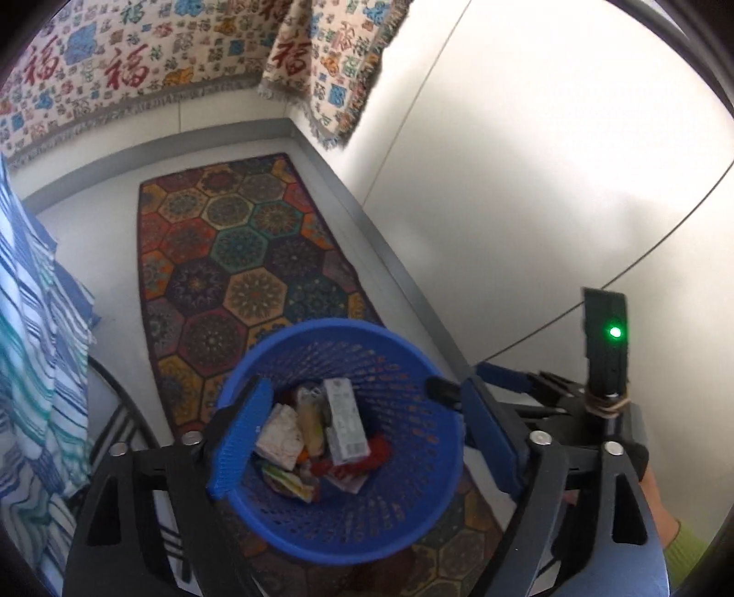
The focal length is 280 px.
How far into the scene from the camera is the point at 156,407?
341 millimetres

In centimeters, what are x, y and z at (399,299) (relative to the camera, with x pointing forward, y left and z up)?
(61.0, -7.6, 1.0)

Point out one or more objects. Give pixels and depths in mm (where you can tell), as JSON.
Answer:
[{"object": "hexagon-patterned runner rug", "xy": [239, 276], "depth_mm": 508}, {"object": "character-printed blanket", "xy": [138, 60]}, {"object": "pale floor", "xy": [110, 257]}, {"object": "white wall", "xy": [551, 161], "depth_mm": 249}]

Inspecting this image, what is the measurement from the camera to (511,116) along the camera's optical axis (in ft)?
0.859

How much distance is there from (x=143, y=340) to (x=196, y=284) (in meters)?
0.150

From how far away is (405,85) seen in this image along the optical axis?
36.3 centimetres

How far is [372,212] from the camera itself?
0.551 m

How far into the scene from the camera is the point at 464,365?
1.569ft

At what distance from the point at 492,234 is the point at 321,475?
40.4 centimetres

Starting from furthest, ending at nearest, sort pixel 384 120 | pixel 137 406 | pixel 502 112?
pixel 384 120, pixel 137 406, pixel 502 112

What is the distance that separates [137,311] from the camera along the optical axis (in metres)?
0.400

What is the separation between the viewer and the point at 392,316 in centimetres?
58.2

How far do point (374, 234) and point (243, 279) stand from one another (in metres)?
0.288

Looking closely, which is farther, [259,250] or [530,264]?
[259,250]

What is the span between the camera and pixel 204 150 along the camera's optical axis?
0.656 meters

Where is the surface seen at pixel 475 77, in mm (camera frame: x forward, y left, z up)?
(270, -151, 307)

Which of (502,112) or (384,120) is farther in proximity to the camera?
(384,120)

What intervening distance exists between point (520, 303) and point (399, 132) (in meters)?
0.339
